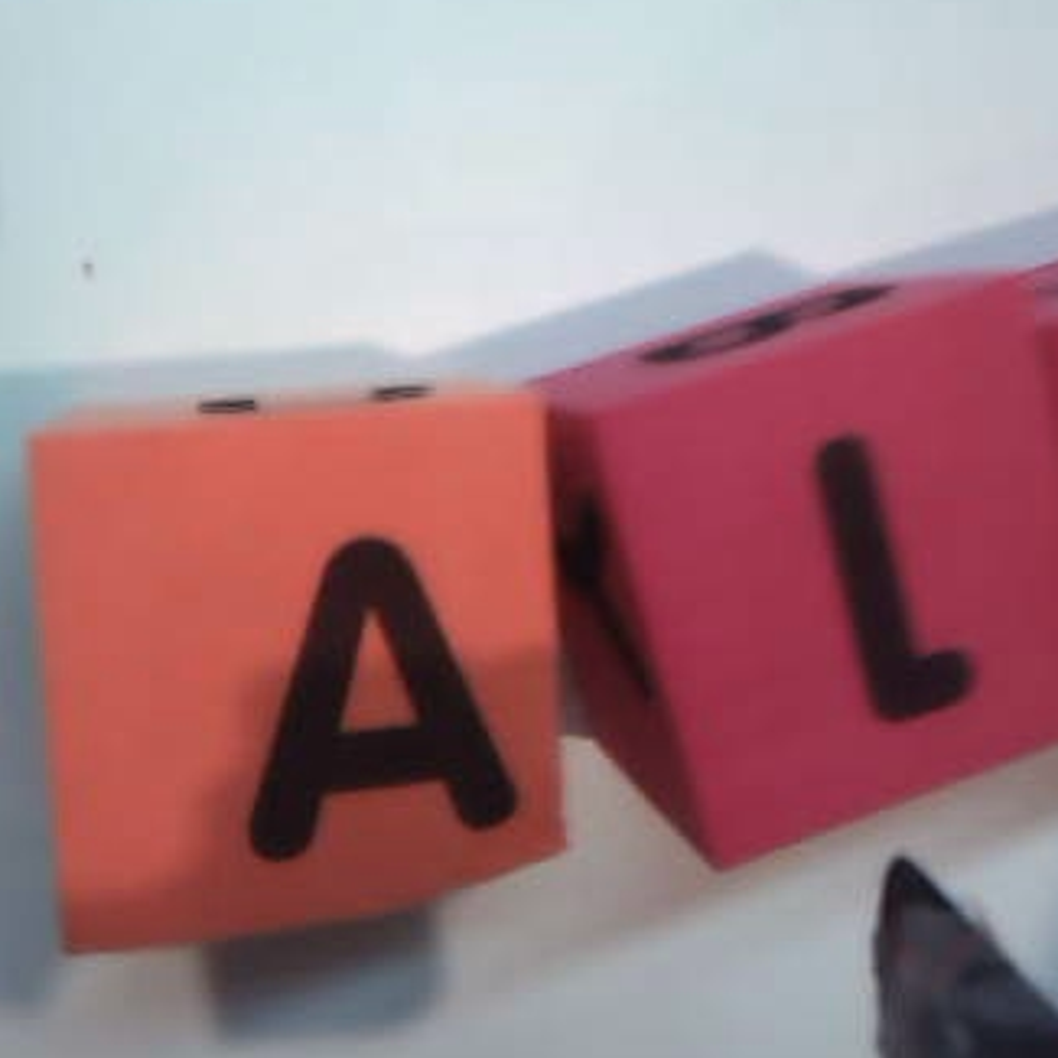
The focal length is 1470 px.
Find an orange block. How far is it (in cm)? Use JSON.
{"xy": [301, 590], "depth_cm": 14.9}
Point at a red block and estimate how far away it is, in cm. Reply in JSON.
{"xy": [828, 590], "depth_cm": 15.8}
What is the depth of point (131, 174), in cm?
19.5
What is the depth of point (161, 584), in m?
0.146
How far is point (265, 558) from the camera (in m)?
0.148
